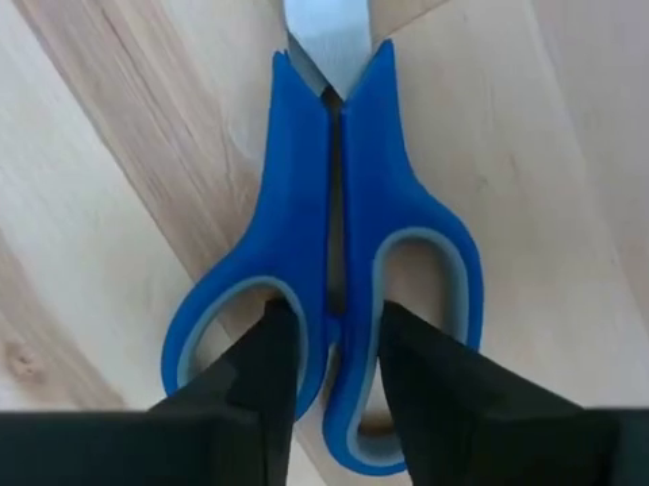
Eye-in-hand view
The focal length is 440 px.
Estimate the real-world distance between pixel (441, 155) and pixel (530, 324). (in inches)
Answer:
1.7
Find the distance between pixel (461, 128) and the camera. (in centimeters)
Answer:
8.4
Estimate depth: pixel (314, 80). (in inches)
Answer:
3.1
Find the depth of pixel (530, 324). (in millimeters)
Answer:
97
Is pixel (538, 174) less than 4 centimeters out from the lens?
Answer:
no
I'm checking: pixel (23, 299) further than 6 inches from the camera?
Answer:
no
